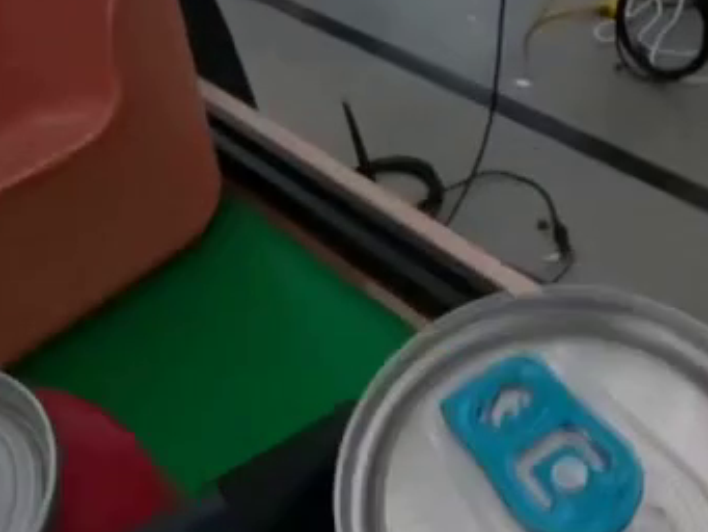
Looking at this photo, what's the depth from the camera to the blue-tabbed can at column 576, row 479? 6.9 centimetres
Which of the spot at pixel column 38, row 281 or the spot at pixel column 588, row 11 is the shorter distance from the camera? the spot at pixel column 38, row 281
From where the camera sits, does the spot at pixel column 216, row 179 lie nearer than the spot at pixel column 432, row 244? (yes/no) no
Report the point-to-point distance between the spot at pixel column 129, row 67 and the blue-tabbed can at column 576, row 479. 21.4 centimetres
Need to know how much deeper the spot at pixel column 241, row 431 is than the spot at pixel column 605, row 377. 16.4 centimetres
